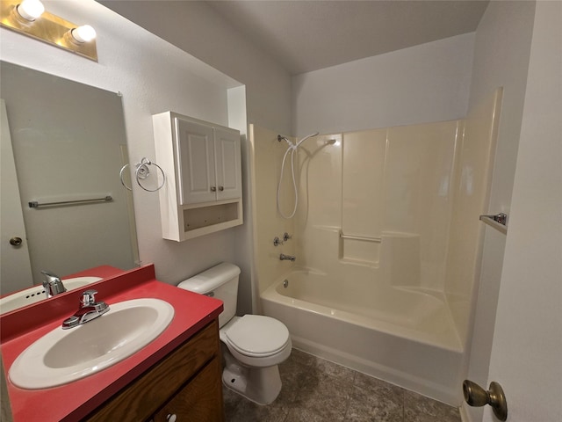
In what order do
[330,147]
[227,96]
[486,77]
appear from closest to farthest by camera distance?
[486,77], [227,96], [330,147]

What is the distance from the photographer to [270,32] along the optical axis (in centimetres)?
168

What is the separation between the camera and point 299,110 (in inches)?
96.1

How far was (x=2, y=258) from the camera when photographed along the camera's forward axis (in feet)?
2.82

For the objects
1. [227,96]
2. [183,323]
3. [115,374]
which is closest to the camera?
[115,374]

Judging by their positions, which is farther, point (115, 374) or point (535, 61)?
point (115, 374)

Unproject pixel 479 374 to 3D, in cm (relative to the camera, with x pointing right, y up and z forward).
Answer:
(102, -83, 120)

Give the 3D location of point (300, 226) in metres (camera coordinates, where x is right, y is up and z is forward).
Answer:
(0.22, -0.17, 2.56)

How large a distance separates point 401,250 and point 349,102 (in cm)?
146

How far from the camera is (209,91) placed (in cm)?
166

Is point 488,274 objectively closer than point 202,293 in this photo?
Yes

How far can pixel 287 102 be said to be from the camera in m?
2.38

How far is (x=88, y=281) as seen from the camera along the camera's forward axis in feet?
3.64

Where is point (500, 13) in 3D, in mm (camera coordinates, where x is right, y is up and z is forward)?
(1150, 1031, 1226)

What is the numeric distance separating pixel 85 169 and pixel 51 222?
27cm

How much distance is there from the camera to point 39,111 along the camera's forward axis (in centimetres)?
93

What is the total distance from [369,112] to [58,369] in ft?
8.22

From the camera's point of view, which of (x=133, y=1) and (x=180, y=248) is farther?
(x=180, y=248)

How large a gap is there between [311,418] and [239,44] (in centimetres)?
246

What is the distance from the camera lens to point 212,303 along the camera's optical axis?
1.11 m

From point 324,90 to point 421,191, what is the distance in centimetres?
132

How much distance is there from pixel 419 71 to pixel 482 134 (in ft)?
3.01

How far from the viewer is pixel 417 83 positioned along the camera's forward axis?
1.96m
